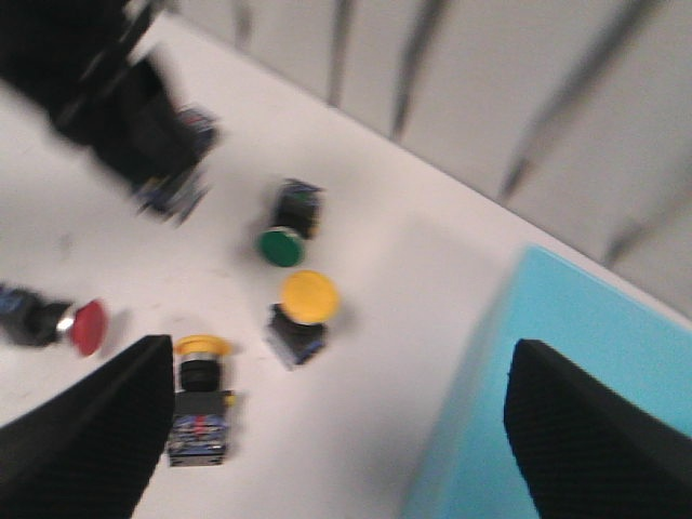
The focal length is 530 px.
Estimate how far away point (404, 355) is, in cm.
43.1
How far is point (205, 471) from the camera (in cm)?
34.5
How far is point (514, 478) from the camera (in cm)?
38.8
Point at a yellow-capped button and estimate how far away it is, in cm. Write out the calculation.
Position in the image: (308, 292)
Edge pixels: (281, 297), (337, 297)
Span in the image = 337 - 281 = 56 px
True span ≈ 3.7 cm
Distance = focal length * true span / span in the image = 530 * 3.7 / 56 = 35.0 cm
